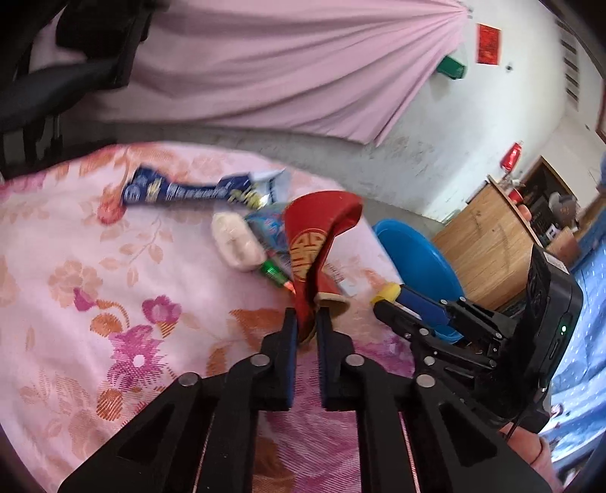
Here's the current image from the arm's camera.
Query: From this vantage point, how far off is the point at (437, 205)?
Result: 205.9 centimetres
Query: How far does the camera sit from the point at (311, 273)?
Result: 11.9 centimetres
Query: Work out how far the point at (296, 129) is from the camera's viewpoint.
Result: 93.6 centimetres
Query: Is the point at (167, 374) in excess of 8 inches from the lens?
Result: no
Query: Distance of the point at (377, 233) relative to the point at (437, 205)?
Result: 211.6 centimetres
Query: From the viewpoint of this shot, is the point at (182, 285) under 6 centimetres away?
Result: no
